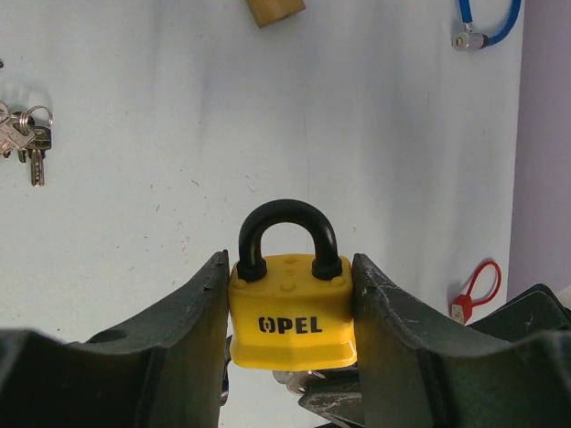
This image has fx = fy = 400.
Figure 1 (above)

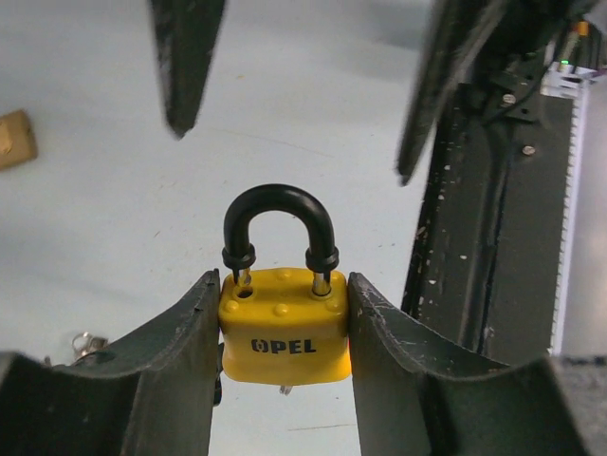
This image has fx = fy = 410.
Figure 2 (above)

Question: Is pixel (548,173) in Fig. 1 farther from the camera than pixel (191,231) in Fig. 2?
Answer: yes

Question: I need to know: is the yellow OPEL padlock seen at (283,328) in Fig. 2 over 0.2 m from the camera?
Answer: no

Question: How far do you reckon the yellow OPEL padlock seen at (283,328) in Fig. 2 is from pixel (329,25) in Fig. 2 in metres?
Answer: approximately 0.413 m

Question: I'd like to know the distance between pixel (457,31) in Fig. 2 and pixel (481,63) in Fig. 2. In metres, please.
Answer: approximately 0.369 m

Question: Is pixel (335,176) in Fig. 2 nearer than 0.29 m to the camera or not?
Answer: no

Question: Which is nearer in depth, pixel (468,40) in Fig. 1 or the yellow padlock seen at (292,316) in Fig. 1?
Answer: the yellow padlock seen at (292,316) in Fig. 1

